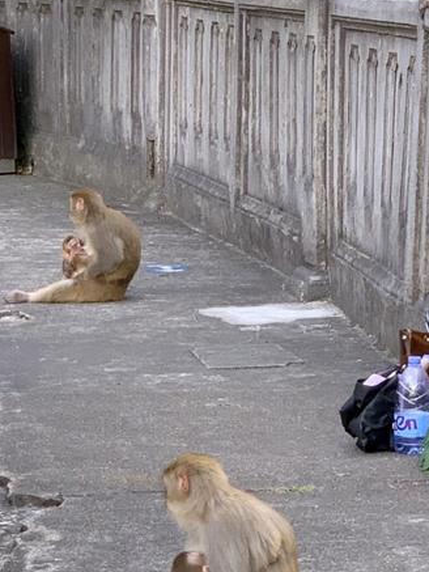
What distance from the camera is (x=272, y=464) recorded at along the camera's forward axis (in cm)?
1171

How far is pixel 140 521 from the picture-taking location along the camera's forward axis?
10424 millimetres

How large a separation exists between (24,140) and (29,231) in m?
6.60

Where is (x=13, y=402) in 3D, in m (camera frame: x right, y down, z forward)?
(-0.75, 0.43, 13.25)

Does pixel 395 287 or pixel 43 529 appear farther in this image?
pixel 395 287

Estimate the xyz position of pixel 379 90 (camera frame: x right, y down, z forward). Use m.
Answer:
(0.74, -0.87, 15.86)

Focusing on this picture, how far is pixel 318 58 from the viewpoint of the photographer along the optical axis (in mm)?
17308

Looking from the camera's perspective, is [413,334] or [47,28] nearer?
[413,334]

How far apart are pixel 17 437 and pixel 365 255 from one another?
4233mm

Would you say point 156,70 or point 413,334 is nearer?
point 413,334

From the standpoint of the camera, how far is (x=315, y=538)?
1009 cm

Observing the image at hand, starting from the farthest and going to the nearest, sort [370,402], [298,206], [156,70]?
[156,70], [298,206], [370,402]

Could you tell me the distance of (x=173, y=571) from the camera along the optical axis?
26.3 feet

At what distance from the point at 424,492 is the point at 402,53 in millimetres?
4477

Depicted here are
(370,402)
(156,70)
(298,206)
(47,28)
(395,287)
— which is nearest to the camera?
(370,402)

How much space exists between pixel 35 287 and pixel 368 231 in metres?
2.33

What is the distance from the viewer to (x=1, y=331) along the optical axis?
1586 centimetres

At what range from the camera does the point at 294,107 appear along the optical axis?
722 inches

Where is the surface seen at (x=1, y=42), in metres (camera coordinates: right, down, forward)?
(-1.65, -1.89, 27.54)

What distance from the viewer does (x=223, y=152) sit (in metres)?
20.8

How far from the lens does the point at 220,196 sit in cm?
2079

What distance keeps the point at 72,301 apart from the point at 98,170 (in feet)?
26.8

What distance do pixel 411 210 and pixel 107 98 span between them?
10.6m
